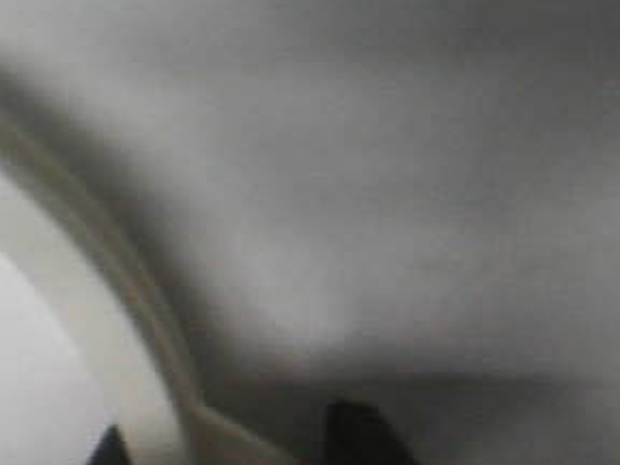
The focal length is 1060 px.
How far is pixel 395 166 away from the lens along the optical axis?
4.69 inches

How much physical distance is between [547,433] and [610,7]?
0.048 m

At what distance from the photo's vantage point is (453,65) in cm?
11.8

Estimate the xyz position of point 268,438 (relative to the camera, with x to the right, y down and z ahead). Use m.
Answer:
(-0.005, 0.024, 0.124)

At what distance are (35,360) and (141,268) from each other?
1.9 cm

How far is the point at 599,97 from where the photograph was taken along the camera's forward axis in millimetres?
118

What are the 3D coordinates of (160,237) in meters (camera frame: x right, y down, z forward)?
(-0.017, 0.001, 0.120)

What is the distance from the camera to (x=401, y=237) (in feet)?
0.395

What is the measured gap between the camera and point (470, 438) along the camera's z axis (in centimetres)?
12.4

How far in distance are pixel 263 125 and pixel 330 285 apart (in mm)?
20

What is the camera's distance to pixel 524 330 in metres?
0.122

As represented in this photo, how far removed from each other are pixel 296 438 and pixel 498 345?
0.025 meters

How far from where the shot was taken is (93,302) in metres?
0.099

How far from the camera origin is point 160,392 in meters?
0.100

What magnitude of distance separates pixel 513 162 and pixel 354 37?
0.022 meters

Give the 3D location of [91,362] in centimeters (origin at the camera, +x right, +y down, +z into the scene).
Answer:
(-2.1, 1.2, 10.0)

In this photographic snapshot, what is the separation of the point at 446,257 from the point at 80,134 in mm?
44

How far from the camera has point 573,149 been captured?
0.119 m
